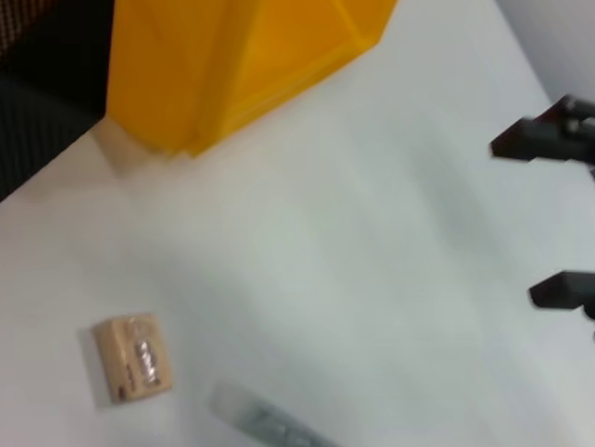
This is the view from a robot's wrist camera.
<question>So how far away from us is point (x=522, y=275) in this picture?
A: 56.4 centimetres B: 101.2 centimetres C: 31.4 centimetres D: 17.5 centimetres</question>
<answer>A</answer>
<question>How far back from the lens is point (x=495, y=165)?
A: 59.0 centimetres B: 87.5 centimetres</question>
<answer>A</answer>
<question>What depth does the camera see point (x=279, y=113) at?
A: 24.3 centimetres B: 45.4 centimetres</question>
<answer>B</answer>
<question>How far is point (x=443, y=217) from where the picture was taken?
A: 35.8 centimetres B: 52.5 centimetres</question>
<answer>B</answer>
